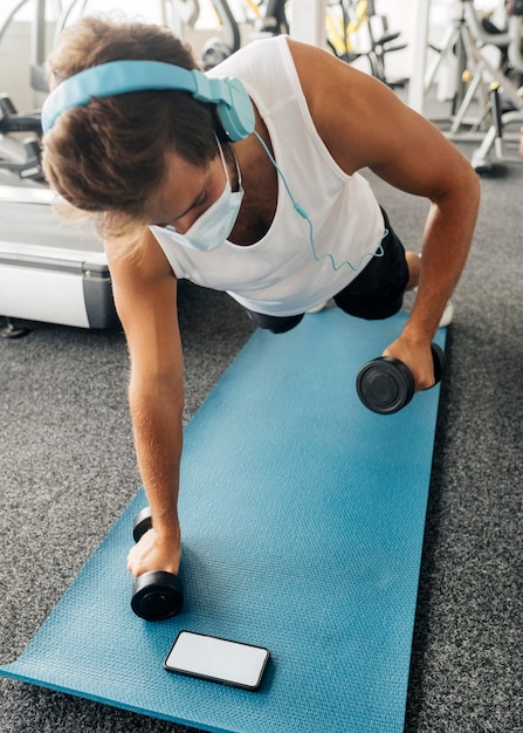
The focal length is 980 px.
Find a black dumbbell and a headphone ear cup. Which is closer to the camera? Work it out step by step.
Black dumbbell: at (155, 583), depth ≈ 141.3 cm
Headphone ear cup: at (236, 111), depth ≈ 120.3 cm
Depths: 120.3 < 141.3
Closer: headphone ear cup
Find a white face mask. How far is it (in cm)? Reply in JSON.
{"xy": [213, 218], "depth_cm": 128.7}
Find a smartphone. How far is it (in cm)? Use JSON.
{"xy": [218, 659], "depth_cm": 137.7}
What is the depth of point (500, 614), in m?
1.48
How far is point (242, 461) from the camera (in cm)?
177.2
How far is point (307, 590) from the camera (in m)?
1.49
